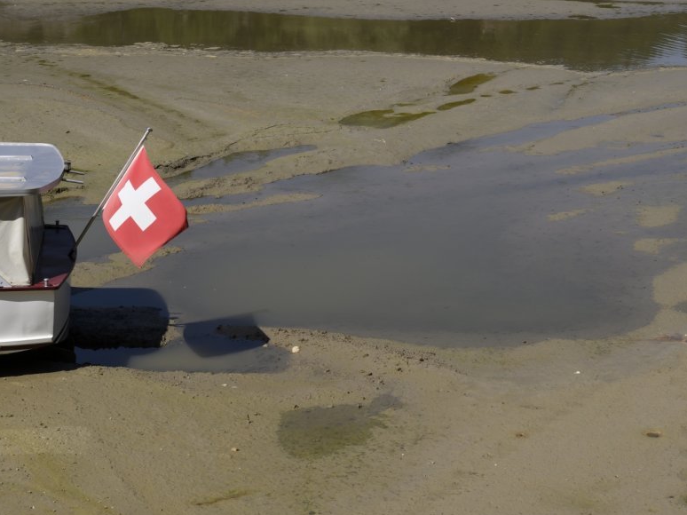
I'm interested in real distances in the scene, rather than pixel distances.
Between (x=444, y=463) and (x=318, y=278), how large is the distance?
364 centimetres

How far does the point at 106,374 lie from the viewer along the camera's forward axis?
8960 millimetres

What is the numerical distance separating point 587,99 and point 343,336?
8883mm

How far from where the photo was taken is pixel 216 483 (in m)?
7.55

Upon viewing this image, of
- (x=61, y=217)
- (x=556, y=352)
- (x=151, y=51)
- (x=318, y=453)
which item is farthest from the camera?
(x=151, y=51)

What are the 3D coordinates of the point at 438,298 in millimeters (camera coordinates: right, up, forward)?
(943, -412, 10765)

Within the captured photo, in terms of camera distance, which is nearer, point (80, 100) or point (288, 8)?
point (80, 100)

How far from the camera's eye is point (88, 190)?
1288 cm

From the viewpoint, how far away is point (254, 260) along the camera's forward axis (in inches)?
447

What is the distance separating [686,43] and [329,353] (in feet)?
48.1

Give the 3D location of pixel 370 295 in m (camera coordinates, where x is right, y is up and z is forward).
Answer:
(0.27, -0.38, 10.82)

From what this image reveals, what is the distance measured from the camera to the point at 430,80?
1770 centimetres

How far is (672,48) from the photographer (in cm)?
2099

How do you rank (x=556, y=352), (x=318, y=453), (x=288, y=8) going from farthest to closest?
(x=288, y=8) > (x=556, y=352) > (x=318, y=453)

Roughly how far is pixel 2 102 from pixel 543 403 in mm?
9994

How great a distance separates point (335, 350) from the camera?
9568 millimetres

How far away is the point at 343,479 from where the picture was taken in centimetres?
761

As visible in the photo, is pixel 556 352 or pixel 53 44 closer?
pixel 556 352

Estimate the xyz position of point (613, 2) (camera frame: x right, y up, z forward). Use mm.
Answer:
(6277, 5928, 24971)

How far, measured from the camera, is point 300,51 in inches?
766

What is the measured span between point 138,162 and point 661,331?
5.01 metres

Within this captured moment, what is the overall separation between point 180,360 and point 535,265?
416cm

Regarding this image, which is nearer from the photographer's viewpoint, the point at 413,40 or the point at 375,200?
the point at 375,200
